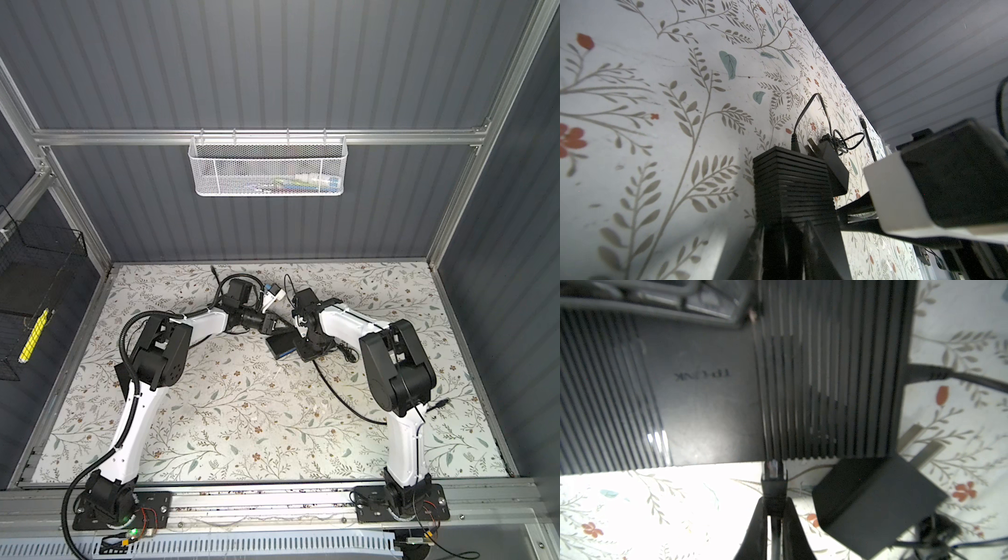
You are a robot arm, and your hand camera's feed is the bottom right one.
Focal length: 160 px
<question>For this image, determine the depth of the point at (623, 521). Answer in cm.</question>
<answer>11.1</answer>
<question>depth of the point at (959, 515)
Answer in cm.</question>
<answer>10.2</answer>
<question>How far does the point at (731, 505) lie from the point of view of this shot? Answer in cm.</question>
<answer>10.4</answer>
